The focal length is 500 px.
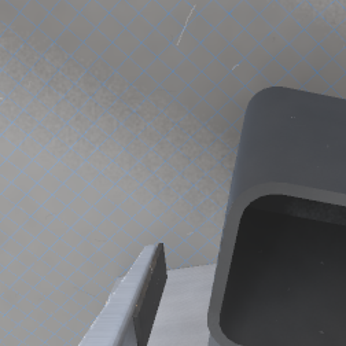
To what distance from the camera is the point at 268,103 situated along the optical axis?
8.01 inches

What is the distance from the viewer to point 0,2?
0.229 meters

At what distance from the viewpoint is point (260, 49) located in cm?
21.5

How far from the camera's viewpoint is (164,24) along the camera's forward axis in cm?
21.8

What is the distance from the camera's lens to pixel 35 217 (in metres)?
0.282

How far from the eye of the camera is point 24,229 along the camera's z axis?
0.287 meters
